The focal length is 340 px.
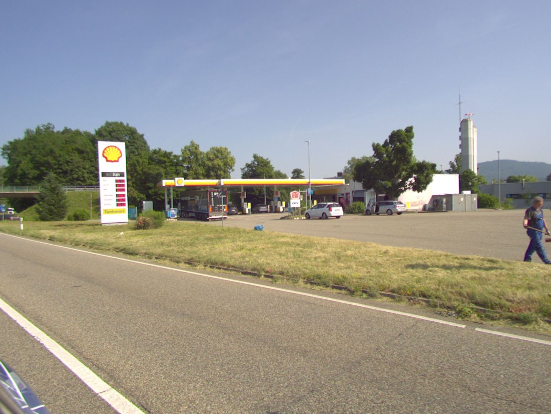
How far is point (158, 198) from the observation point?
233 ft

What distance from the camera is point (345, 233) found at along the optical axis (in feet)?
56.9

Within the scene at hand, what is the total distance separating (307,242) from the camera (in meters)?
11.6

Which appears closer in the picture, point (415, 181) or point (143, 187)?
point (415, 181)

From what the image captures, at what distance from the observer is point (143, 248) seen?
475 inches

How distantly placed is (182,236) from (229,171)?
66239 millimetres

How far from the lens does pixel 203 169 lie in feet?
250

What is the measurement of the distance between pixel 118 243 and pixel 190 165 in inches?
2531

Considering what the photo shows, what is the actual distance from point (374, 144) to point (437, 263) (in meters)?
36.0

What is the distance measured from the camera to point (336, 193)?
63590 millimetres

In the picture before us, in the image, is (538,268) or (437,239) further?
(437,239)

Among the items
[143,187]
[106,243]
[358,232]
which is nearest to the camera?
[106,243]

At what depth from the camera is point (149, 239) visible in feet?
46.1

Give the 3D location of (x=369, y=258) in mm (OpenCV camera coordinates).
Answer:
(2142, 1137, 7799)

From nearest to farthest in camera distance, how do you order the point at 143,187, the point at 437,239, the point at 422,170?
the point at 437,239 < the point at 422,170 < the point at 143,187

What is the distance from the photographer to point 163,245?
1212 cm

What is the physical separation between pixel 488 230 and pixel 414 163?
23665mm

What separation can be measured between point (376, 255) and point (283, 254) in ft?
7.75

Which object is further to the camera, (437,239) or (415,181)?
(415,181)

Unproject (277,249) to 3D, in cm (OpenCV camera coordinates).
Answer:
(5, 119, 1001)

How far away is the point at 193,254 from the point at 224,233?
5.55m

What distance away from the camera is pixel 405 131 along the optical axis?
3913cm

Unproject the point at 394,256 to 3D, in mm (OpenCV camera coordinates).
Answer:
(2817, 1125, 8036)
